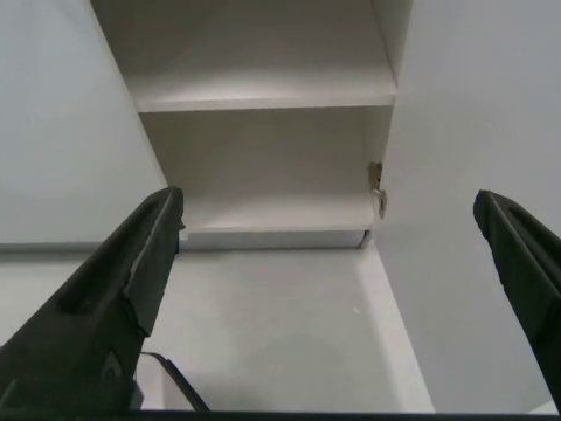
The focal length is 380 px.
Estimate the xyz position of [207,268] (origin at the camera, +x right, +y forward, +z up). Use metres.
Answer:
(-0.150, 0.812, -0.120)

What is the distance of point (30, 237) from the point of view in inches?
32.70

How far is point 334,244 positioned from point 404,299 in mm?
233

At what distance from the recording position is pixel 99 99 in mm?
528

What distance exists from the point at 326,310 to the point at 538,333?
660 mm

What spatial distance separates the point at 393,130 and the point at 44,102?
486mm

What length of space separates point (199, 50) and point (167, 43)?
5.8cm

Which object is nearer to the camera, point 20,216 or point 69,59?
point 69,59

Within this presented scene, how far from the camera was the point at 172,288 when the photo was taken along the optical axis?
800 mm

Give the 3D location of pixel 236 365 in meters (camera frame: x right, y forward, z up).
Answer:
(-0.076, 0.687, -0.274)

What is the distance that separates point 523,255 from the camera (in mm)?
94

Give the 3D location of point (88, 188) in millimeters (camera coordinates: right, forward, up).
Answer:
(-330, 683, 38)

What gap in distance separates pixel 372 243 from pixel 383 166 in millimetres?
237

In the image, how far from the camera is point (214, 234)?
799 millimetres

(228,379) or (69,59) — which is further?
(228,379)

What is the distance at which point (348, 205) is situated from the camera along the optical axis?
29.10 inches

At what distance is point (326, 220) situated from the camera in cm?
72.7

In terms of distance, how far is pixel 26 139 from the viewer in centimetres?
59.9

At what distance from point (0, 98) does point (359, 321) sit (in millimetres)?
656

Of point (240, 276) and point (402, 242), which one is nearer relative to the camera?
point (402, 242)

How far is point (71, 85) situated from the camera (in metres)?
0.514
